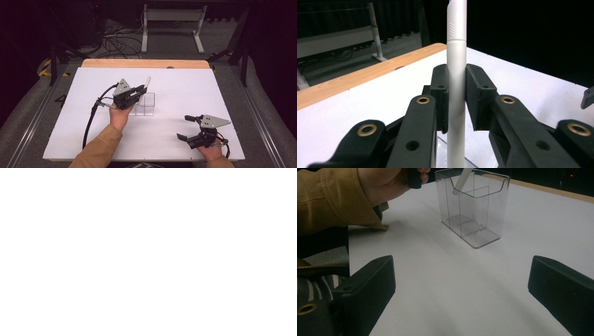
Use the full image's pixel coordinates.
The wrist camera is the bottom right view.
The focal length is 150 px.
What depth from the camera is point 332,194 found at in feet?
0.88

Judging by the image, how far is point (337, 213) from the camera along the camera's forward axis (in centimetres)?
28.4

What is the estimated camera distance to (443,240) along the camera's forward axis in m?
0.28

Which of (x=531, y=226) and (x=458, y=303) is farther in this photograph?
(x=531, y=226)

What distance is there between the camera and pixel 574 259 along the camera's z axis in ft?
0.70

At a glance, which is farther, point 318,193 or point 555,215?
point 555,215

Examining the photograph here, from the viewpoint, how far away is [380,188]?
0.28 meters

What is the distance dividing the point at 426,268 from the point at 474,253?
81 millimetres

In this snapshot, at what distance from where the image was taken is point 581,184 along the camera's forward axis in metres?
1.54

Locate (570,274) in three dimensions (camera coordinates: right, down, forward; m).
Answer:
(0.056, 0.010, 0.067)

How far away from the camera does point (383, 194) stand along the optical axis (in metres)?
0.29

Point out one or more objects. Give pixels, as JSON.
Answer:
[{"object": "clear holder", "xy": [473, 210]}]

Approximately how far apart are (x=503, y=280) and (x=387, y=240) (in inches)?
8.78

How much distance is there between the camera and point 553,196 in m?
0.39

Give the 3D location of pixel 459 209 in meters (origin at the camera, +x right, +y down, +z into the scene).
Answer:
(0.023, -0.069, 0.245)

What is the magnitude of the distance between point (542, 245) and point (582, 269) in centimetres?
6.1

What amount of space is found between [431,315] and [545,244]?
21.2 centimetres

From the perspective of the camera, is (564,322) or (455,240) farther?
(455,240)
